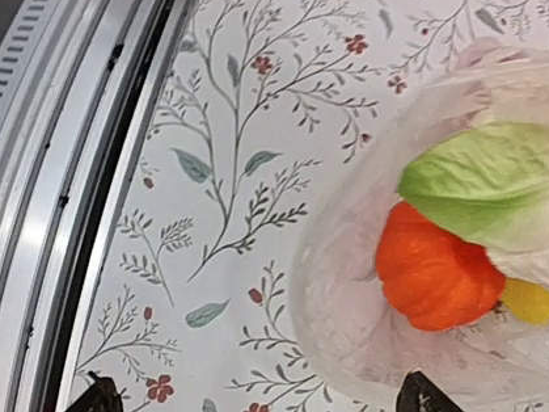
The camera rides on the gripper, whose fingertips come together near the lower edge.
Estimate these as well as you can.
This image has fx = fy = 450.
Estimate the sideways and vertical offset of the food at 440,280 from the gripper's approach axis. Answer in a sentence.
In gripper coordinates, pointing the fingers straight at the food at 440,280 calls for a shift of 9.0 centimeters to the right and 4.6 centimeters down.
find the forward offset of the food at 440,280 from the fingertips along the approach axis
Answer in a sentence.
The food at 440,280 lies ahead of the gripper tips, along the gripper axis, by 9.4 centimeters.
